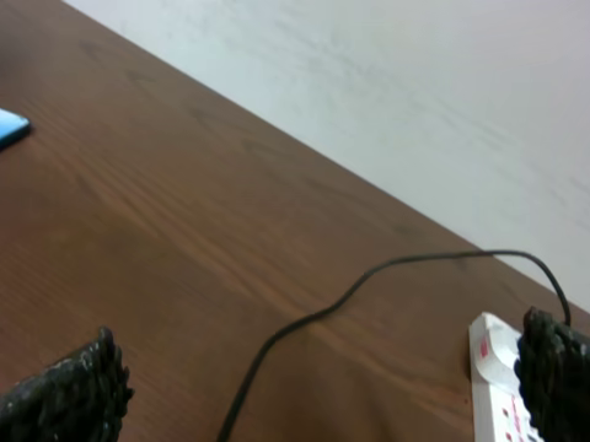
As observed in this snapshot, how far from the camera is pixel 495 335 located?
0.340 meters

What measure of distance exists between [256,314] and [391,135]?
1.227 feet

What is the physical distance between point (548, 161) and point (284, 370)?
1.517 ft

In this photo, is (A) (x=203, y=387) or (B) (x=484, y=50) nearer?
(A) (x=203, y=387)

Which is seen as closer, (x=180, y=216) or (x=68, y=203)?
(x=68, y=203)

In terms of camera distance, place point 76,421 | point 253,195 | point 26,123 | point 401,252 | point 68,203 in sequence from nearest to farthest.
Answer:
point 76,421 → point 68,203 → point 26,123 → point 253,195 → point 401,252

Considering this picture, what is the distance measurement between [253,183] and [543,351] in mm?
421

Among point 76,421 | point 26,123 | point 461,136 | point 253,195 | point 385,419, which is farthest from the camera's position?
point 461,136

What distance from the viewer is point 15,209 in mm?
313

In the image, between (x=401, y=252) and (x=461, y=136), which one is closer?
(x=401, y=252)

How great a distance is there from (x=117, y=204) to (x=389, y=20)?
414 millimetres

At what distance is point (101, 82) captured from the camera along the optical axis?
529mm

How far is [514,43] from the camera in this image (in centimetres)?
48.5

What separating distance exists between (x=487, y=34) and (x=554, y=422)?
0.532m

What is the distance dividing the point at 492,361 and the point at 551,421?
28.0cm

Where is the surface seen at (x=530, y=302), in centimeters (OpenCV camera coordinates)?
(32.2, 11.2, 53.0)

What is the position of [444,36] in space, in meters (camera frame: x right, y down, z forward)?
(0.195, -0.242, 0.509)

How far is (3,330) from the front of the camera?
0.240 metres

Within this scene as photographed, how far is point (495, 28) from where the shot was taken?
1.594ft

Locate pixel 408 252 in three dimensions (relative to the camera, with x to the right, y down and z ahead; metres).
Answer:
(0.145, 0.040, 0.503)

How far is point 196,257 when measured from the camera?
0.350 metres

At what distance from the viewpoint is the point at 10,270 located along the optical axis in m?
0.272

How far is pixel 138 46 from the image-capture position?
2.222 feet
